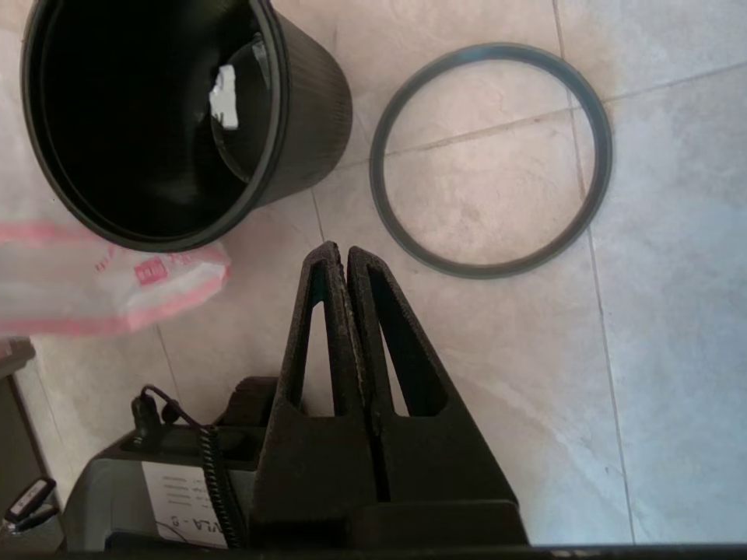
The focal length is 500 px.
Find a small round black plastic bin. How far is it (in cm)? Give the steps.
Position in the image: (159, 177)
Opposite edges: (28, 126), (350, 126)
Size in pixels = 350 - 28 = 322 px
True size ≈ 32.7 cm
Depth = focal length × true size / size in pixels = 500 × 32.7 / 322 = 50.8 cm
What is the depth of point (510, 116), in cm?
53.6
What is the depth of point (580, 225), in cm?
52.7
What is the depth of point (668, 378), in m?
0.540
